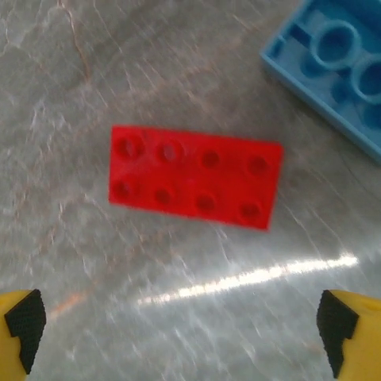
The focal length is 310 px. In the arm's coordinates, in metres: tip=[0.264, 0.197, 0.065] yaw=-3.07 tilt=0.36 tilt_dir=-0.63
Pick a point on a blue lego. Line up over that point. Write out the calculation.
Blue lego: at (355, 67)
Spot straight below the gripper: (211, 243)
Error right in the image: about 0.047 m
Error up in the image: about 0.070 m
Image right, in the arm's axes = (cos(yaw), sin(yaw)) = (cos(-3.07), sin(-3.07)) = (-0.997, -0.072)
Image up, in the arm's axes = (-sin(yaw), cos(yaw)) = (0.072, -0.997)
Move = error right * image right + error up * image up = 0.047 * (-0.997, -0.072) + 0.070 * (0.072, -0.997) = (-0.042, -0.073) m
Target = tip + move = (0.264, 0.197) + (-0.042, -0.073) = (0.222, 0.124) m
Distance to move = sqrt((-0.042)^2 + (-0.073)^2) = 0.084 m
Lined up before moving (within 0.02 m)? 0.084 >= 0.02, so no
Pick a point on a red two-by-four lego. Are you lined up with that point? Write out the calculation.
Red two-by-four lego: at (193, 188)
Spot straight below the gripper: (211, 243)
Error right in the image: about -0.003 m
Error up in the image: about 0.029 m
Image right, in the arm's axes = (cos(yaw), sin(yaw)) = (cos(-3.07), sin(-3.07)) = (-0.997, -0.072)
Image up, in the arm's axes = (-sin(yaw), cos(yaw)) = (0.072, -0.997)
Move = error right * image right + error up * image up = -0.003 * (-0.997, -0.072) + 0.029 * (0.072, -0.997) = (0.005, -0.029) m
Target = tip + move = (0.264, 0.197) + (0.005, -0.029) = (0.269, 0.168) m
Distance to move = sqrt(0.005^2 + (-0.029)^2) = 0.029 m
Lined up (within 0.02 m)? 0.029 >= 0.02, so no
